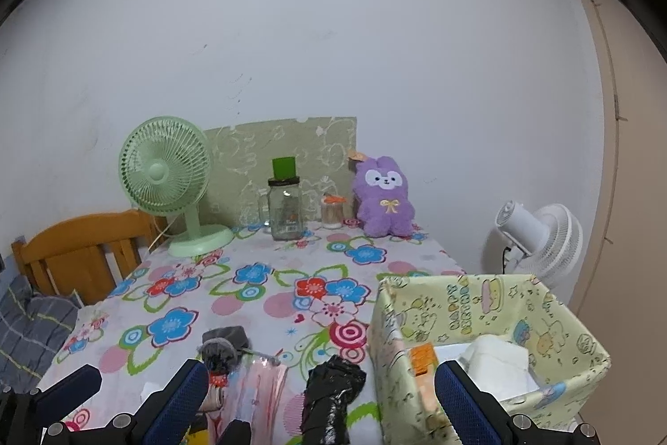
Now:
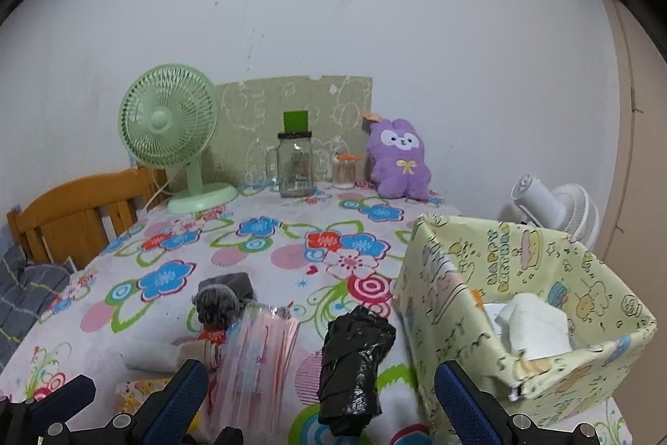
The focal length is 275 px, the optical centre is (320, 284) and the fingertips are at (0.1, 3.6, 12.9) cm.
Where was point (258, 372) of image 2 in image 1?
[253, 412]
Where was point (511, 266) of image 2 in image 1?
[472, 312]
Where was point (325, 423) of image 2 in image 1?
out of view
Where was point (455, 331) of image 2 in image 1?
[395, 387]
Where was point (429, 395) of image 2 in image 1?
[386, 430]
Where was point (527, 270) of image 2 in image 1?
[490, 313]
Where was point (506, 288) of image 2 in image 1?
[469, 331]
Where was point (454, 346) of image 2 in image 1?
[394, 398]
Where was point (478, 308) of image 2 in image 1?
[412, 370]
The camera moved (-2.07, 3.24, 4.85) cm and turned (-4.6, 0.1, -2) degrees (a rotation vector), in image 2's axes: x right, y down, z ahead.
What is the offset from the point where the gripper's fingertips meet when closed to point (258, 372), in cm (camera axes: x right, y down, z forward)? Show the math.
Same point in image 1: (253, 412)
Lens distortion: too large to triangulate
Estimated depth ≈ 17.9 cm
Right of the camera ≈ -4.3 cm
Down from the camera ≈ 6.1 cm
Offset = (right, down, depth) - fingertips = (-4.3, 6.1, 17.9) - (0.1, 3.6, 12.9) = (-4.4, 2.5, 5.0) cm
Between the fingers? no
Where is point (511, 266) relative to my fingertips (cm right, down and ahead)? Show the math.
Same point in image 1: (472, 312)
Lens distortion: too large to triangulate
Estimated depth ≈ 22.2 cm
Right of the camera ≈ 18.7 cm
Down from the camera ≈ -1.8 cm
Offset = (right, down, depth) - fingertips = (18.7, -1.8, 22.2) - (0.1, 3.6, 12.9) = (18.6, -5.4, 9.3) cm
Between the fingers? no
